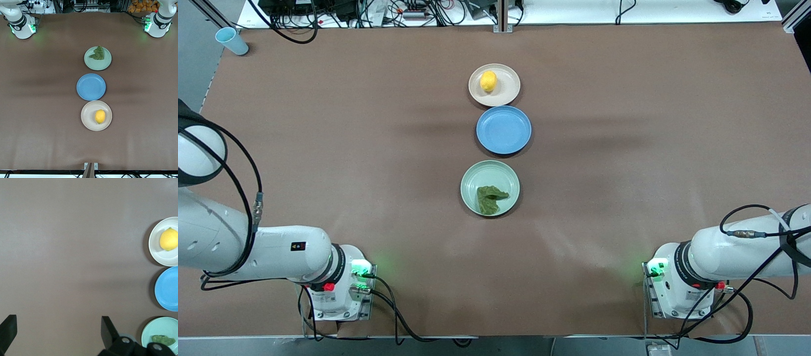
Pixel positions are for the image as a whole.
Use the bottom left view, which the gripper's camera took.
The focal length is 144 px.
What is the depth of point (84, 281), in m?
0.614
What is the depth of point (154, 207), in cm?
58.3
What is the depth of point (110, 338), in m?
0.114
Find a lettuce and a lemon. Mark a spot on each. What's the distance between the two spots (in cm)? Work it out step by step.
Lettuce: pixel (163, 340), depth ≈ 62.9 cm
Lemon: pixel (170, 239), depth ≈ 53.6 cm
Difference across the image ≈ 42.6 cm
Depth difference = 62.9 - 53.6 = 9.3 cm
Straight-line distance = √(difference across the image² + depth difference²) = √(42.6² + 9.3²) = 43.6 cm
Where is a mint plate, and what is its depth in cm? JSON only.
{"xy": [150, 332], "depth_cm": 63.4}
